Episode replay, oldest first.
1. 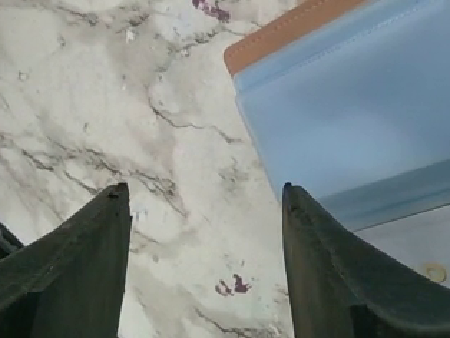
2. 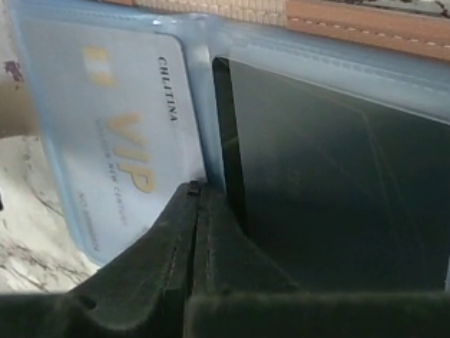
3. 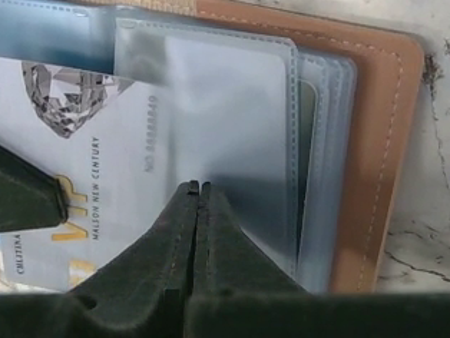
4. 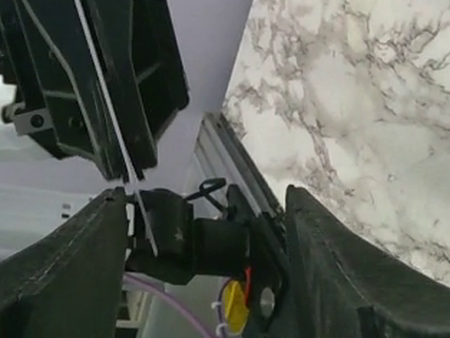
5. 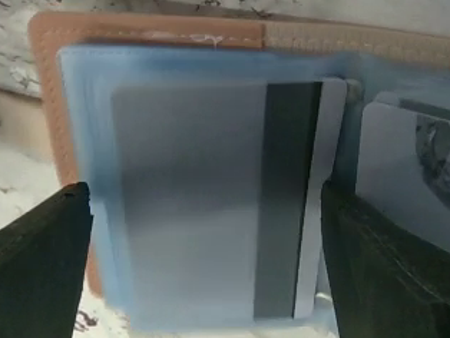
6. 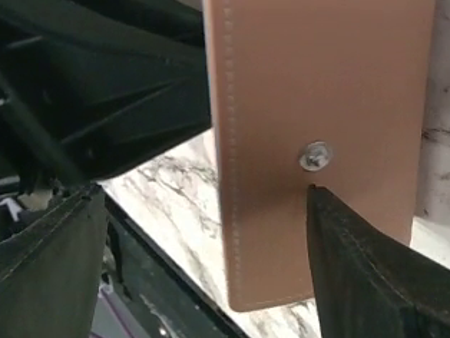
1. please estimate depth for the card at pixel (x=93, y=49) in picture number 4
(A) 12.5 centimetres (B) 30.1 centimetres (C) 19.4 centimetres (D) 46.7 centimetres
(C) 19.4 centimetres
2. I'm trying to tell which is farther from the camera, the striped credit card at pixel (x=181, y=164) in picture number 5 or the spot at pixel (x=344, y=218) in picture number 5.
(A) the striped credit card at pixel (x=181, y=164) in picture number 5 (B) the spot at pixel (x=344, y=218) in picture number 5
(A) the striped credit card at pixel (x=181, y=164) in picture number 5
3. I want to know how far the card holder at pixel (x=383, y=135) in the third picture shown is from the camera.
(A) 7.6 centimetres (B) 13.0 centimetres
(B) 13.0 centimetres
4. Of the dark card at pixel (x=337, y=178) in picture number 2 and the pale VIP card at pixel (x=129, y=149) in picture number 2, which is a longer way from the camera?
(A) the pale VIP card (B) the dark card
(A) the pale VIP card
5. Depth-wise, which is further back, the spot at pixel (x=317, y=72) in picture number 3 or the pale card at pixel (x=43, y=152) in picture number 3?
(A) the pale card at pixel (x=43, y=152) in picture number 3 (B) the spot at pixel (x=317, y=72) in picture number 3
(A) the pale card at pixel (x=43, y=152) in picture number 3
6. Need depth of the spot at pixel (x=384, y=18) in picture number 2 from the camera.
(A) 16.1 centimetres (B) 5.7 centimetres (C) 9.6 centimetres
(C) 9.6 centimetres
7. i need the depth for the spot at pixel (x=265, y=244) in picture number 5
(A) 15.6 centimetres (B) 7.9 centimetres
(A) 15.6 centimetres
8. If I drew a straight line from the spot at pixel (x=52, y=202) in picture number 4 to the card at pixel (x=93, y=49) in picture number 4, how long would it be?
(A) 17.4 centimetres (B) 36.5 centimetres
(B) 36.5 centimetres
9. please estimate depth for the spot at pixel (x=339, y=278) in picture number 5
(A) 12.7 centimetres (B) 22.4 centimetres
(A) 12.7 centimetres
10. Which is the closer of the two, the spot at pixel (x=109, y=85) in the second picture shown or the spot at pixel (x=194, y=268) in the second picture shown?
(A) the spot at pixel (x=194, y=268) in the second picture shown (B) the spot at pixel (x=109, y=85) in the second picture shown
(A) the spot at pixel (x=194, y=268) in the second picture shown
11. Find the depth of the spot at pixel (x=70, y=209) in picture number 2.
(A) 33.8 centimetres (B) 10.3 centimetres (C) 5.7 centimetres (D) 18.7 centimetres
(D) 18.7 centimetres
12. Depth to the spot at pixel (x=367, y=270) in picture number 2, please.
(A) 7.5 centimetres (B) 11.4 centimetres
(B) 11.4 centimetres
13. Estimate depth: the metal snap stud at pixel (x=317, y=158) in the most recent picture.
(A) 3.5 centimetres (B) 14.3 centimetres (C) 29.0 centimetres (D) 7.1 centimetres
(B) 14.3 centimetres
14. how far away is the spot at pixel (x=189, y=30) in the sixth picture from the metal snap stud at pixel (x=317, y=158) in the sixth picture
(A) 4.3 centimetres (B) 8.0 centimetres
(B) 8.0 centimetres
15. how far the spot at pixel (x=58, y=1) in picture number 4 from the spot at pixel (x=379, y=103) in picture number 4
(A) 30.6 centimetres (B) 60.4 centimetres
(A) 30.6 centimetres
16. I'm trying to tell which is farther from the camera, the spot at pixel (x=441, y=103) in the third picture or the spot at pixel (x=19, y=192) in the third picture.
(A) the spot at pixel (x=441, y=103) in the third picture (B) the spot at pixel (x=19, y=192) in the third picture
(B) the spot at pixel (x=19, y=192) in the third picture
